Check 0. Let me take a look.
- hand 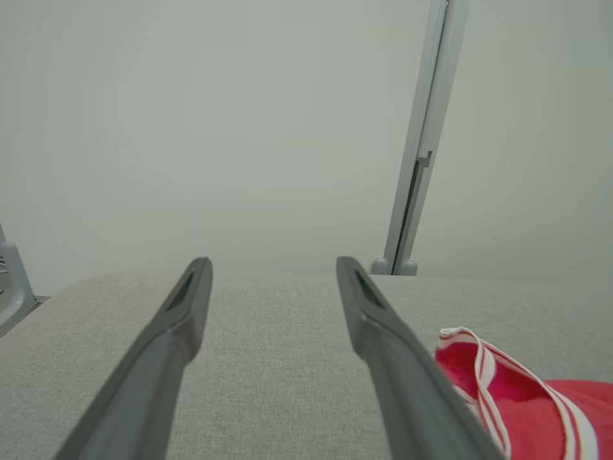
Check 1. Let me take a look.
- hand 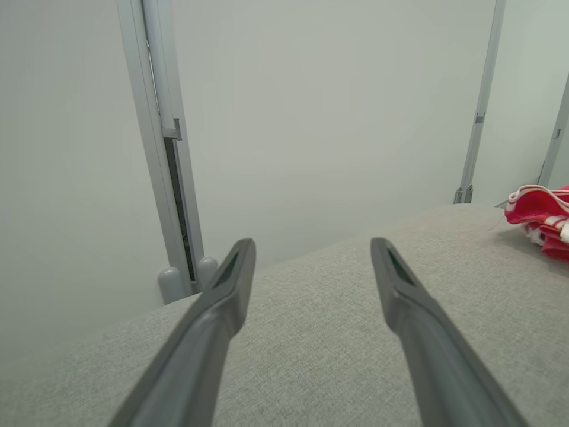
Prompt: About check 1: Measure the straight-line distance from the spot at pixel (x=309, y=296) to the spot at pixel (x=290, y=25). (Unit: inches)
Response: 20.9

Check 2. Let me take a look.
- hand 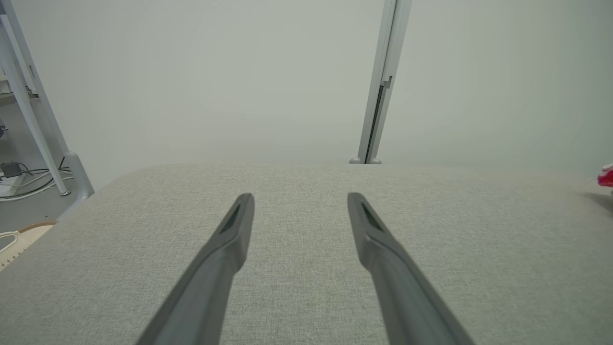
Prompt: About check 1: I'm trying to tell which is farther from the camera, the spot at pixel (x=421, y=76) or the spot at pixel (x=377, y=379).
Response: spot at pixel (x=421, y=76)

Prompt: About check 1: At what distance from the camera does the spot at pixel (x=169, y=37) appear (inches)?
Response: 18.8

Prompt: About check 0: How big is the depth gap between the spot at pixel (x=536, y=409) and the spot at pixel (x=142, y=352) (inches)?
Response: 5.6

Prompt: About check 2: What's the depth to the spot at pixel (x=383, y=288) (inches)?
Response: 2.8

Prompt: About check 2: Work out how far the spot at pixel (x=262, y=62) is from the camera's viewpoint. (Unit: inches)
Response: 26.3

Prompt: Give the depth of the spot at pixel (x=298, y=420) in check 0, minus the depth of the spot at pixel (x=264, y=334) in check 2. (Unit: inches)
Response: 1.8

